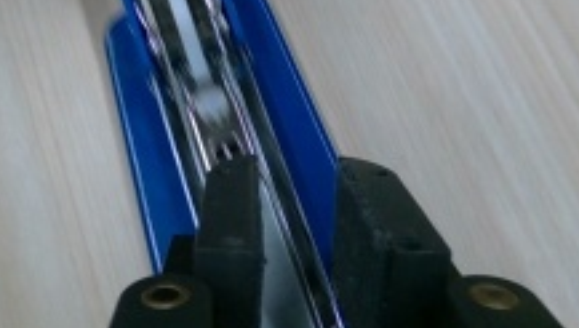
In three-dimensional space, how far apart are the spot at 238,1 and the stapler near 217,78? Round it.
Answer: 4 centimetres
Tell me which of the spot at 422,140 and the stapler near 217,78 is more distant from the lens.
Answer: the spot at 422,140
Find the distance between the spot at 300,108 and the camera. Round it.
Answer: 16 centimetres
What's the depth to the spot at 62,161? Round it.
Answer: 16 centimetres
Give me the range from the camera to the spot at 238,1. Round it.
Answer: 17 centimetres
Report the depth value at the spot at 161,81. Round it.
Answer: 14 centimetres
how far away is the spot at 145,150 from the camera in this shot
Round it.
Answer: 15 centimetres
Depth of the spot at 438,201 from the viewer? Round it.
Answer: 16 centimetres
